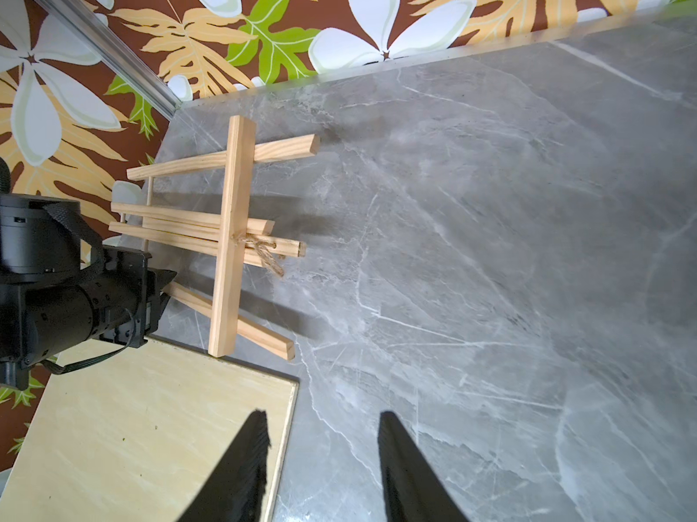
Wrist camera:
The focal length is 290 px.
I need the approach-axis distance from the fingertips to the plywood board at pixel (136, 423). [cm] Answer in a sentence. For the fingertips to be even with the plywood board at pixel (136, 423), the arm must advance 17.8cm.
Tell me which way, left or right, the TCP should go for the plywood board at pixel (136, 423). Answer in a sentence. In this image, the plywood board at pixel (136, 423) sits on the gripper's left.
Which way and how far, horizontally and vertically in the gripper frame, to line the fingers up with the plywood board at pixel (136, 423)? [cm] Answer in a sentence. Aligning the claw with the plywood board at pixel (136, 423) in gripper coordinates takes 23.4cm to the left and 24.6cm down.
